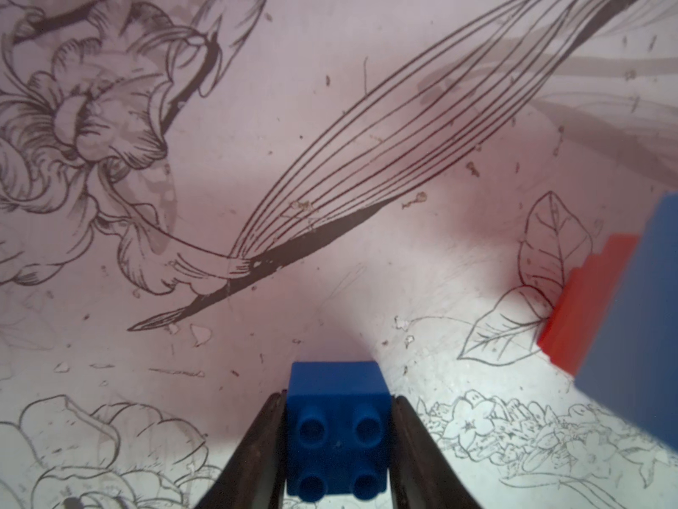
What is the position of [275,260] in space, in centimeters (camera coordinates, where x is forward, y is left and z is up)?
(10.0, 2.2, -0.2)

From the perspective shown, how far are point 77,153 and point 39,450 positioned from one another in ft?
0.322

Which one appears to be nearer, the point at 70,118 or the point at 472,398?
the point at 70,118

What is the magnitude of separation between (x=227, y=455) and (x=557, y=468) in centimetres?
13.0

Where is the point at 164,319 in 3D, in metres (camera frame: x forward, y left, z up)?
(0.099, 0.060, -0.021)

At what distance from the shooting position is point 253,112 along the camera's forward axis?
0.309ft

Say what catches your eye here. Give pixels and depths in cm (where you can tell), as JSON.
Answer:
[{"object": "heart", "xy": [677, 308]}, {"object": "blue brick", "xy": [336, 425], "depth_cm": 8.4}]

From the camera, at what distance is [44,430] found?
0.100 m

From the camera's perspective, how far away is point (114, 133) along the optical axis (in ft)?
0.301

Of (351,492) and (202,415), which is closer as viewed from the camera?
(351,492)

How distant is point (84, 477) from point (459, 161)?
17.1 centimetres

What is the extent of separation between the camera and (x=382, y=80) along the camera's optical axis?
3.77 inches

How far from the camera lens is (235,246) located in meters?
0.098

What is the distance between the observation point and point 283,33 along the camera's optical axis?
92mm

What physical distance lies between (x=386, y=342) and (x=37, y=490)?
0.438 ft

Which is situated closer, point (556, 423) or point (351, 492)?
point (351, 492)

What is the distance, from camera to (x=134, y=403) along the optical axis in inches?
3.99

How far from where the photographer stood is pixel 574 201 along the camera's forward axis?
105 mm
